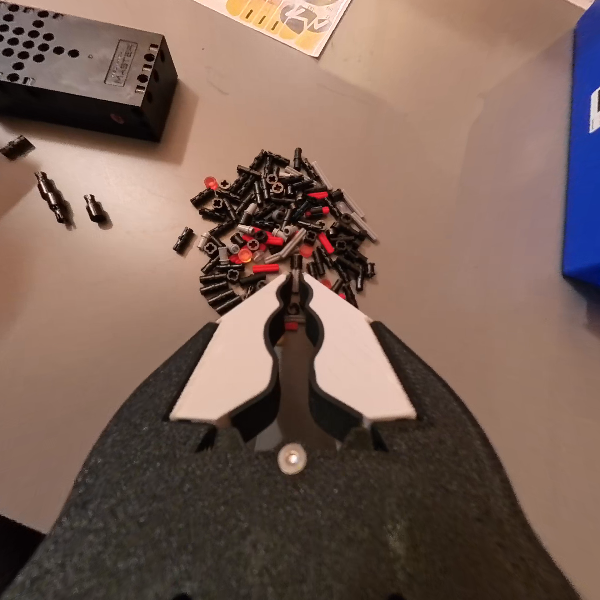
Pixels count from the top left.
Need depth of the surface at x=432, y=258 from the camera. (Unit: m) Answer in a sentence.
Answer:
The distance between the lens and the surface at x=432, y=258 is 0.171 metres.
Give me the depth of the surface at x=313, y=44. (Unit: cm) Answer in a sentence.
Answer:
The camera is separated from the surface at x=313, y=44 by 20.0 centimetres.
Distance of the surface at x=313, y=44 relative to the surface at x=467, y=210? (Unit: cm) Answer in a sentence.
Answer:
In the real scene, the surface at x=467, y=210 and the surface at x=313, y=44 are separated by 17.8 centimetres, point to point.
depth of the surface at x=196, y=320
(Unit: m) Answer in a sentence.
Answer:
The surface at x=196, y=320 appears at a camera distance of 0.145 metres.
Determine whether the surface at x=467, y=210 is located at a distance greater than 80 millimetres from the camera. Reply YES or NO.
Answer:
YES
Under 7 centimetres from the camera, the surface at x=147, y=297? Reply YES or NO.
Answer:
NO
